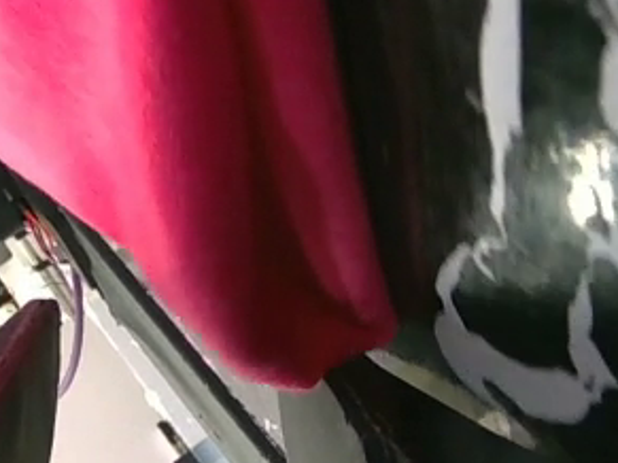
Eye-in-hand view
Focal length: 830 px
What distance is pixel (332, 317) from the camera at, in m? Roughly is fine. 0.10 m
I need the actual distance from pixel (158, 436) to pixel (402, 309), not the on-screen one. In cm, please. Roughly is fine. 256 cm
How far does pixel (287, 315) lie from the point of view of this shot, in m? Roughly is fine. 0.10 m
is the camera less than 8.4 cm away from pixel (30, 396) no
